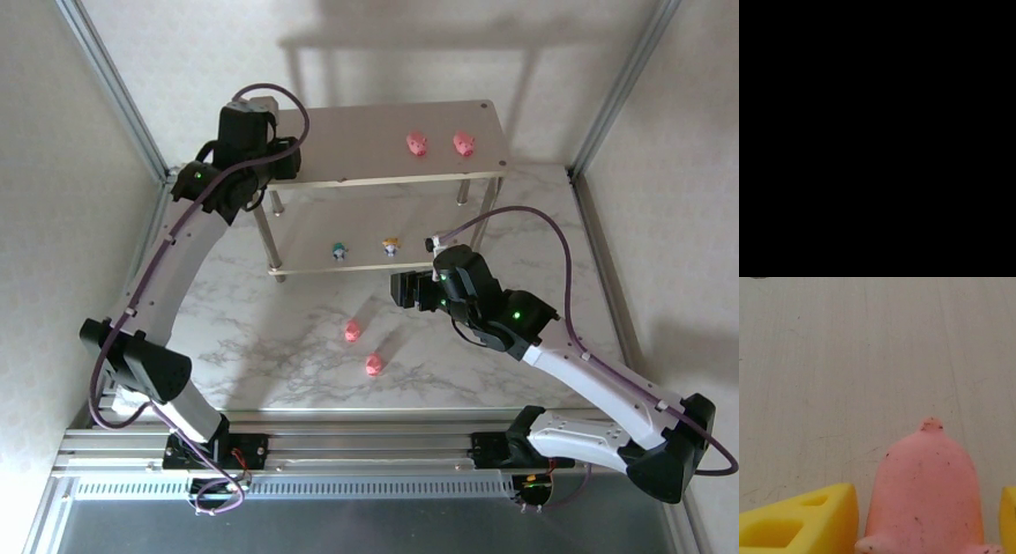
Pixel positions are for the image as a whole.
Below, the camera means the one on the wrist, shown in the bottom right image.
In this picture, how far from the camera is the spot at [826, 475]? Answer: 0.11 m.
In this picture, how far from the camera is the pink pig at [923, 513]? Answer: 0.08 m.
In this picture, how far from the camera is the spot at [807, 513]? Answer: 0.08 m.
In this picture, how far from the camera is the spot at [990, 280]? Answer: 0.15 m.
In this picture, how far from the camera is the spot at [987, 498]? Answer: 0.10 m.
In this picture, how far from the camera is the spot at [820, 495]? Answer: 0.09 m.
